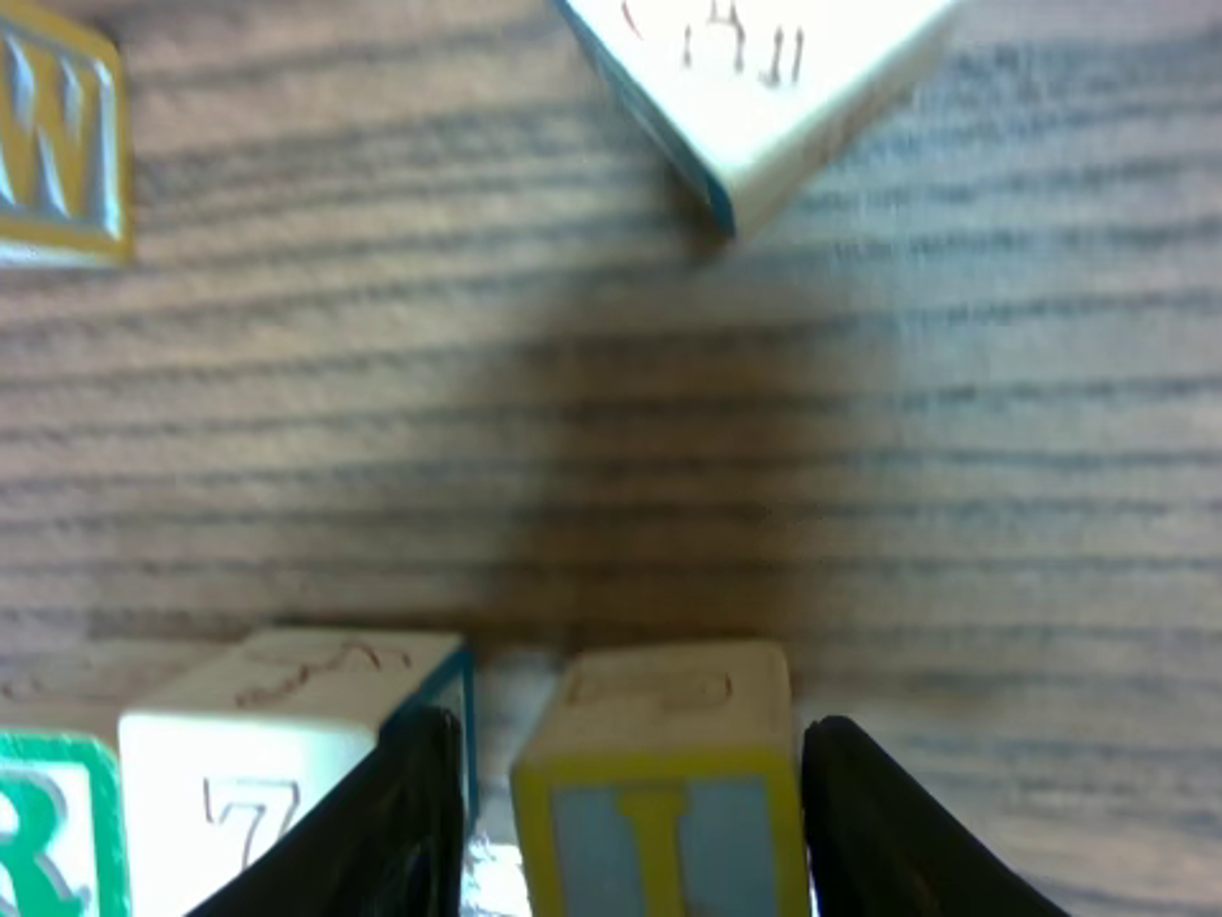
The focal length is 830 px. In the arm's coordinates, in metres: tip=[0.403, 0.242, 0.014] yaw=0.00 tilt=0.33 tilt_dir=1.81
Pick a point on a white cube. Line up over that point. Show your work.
White cube: at (248, 737)
Where the gripper would land: (655, 758)
Offset right in the picture ≈ -0.043 m
Offset up in the picture ≈ 0.005 m
Picture right, in the arm's axes = (cos(yaw), sin(yaw)) = (cos(0.00), sin(0.00)) = (1.000, 0.000)
Picture up, in the arm's axes = (-sin(yaw), cos(yaw)) = (0.000, 1.000)
Move = offset right · picture right + offset up · picture up = -0.043 · (1.000, 0.000) + 0.005 · (0.000, 1.000) = (-0.043, 0.005) m
New position = tip + move = (0.403, 0.242) + (-0.043, 0.005) = (0.360, 0.247) m
Distance to move = √((-0.043)² + 0.005²) = 0.043 m
Lined up to begin with (within 0.02 m)? 0.043 ≥ 0.02, so no
